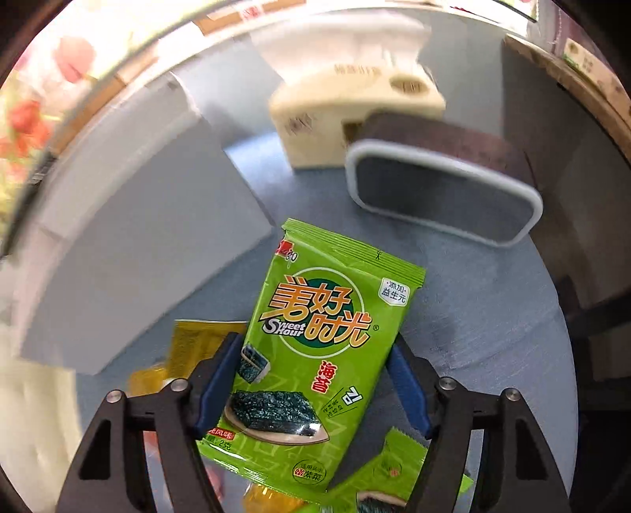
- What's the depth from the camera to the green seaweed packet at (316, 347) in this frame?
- 10.4 cm
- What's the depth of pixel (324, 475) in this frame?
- 8.9 cm
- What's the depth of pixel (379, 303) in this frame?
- 10.7 cm
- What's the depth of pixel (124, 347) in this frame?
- 20.8 cm
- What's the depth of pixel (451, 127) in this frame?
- 13.9 cm
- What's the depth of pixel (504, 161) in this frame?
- 11.9 cm
